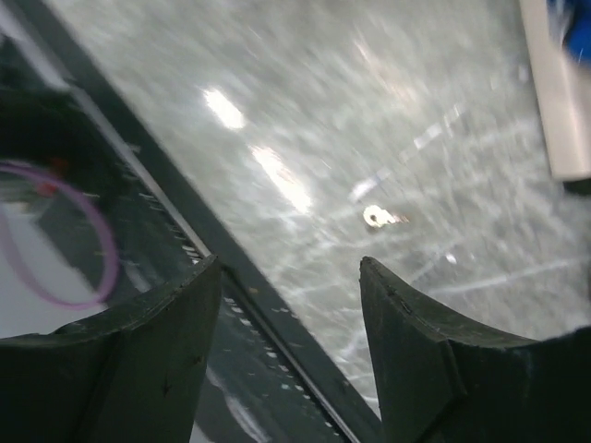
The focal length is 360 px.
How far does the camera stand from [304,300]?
319mm

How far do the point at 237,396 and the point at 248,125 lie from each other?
252 mm

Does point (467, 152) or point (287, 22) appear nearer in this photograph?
point (467, 152)

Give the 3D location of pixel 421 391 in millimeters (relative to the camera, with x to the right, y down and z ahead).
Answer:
(23, 34, 70)

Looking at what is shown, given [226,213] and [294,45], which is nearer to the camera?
[294,45]

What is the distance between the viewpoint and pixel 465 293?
283mm

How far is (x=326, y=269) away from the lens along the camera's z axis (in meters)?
0.310

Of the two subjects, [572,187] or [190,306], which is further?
[572,187]

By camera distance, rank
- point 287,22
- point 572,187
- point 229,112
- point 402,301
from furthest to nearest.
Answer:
point 229,112 → point 287,22 → point 572,187 → point 402,301

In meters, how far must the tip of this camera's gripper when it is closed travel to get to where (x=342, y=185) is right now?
0.161

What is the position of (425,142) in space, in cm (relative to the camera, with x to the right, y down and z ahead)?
(9.4, -5.9, 27.8)

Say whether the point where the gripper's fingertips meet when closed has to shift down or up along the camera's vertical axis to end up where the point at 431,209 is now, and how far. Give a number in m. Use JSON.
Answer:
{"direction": "up", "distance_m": 0.026}

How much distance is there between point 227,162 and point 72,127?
0.547 ft

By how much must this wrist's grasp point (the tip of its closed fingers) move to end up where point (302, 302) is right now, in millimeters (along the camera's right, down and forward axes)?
(5, 54, 170)

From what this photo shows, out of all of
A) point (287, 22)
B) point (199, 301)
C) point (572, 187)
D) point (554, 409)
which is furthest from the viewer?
point (287, 22)

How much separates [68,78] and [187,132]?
0.145 meters

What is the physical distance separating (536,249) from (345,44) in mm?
213

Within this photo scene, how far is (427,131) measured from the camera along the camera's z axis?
0.277m

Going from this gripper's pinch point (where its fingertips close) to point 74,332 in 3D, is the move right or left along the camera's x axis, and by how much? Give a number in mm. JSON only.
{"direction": "left", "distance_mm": 41}

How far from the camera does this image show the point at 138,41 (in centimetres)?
33.1

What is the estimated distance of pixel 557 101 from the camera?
9.20 inches

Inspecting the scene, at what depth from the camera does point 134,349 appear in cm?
7.4

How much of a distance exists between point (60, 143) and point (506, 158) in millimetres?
393

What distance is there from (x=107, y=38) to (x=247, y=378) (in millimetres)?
347

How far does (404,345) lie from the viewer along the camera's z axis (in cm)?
8.2

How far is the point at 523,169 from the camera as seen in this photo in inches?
10.35

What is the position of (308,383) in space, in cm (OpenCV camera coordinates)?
(0.6, 15.0, 33.0)
